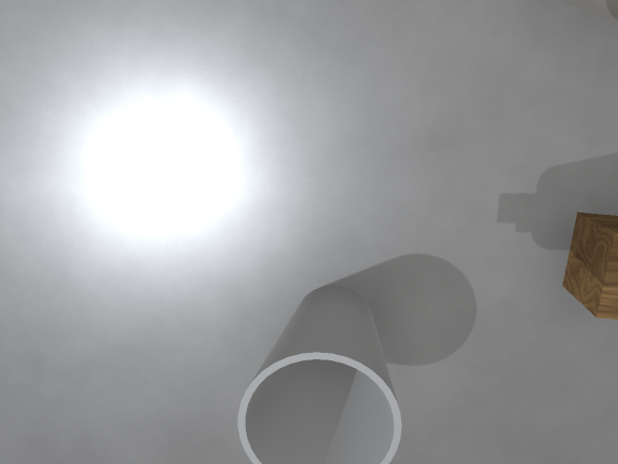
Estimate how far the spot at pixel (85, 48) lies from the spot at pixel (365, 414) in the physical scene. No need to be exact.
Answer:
9 in
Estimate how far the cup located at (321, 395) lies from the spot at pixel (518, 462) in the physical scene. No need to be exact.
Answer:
6 in
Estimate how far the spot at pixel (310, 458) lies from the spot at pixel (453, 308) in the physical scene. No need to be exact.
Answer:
5 in
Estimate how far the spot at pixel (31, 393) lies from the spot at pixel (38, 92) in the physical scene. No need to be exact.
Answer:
7 in
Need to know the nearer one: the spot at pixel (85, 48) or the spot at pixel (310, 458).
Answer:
the spot at pixel (310, 458)
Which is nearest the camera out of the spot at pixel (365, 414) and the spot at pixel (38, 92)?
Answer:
the spot at pixel (365, 414)
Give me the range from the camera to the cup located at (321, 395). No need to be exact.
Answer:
11 in
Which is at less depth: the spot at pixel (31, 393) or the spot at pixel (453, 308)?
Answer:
the spot at pixel (453, 308)
